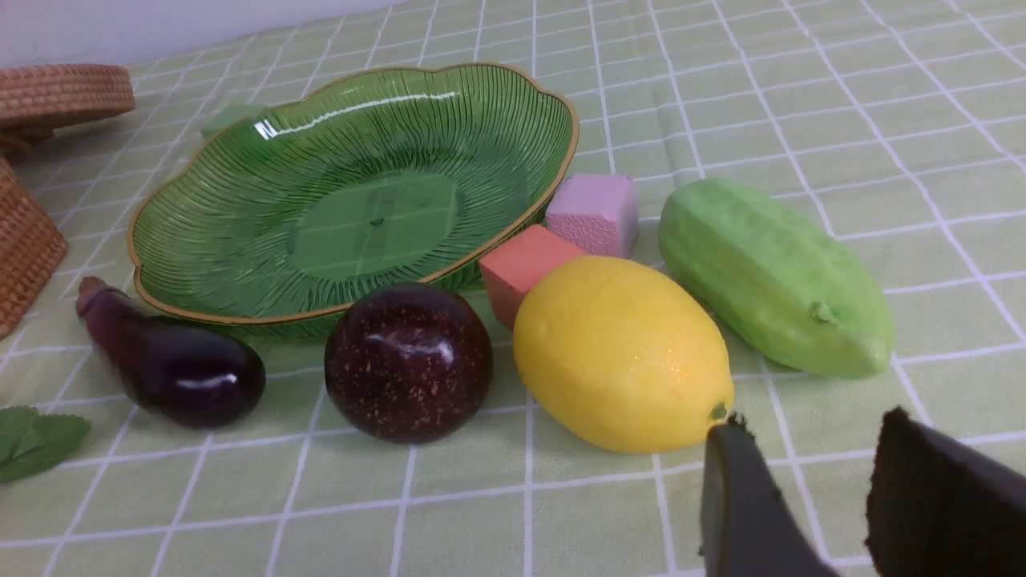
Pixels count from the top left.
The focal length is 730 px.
> What's the grasp width for the light green gourd?
around 53 mm
> How far off is the light green gourd from whoever took this picture?
around 281 mm
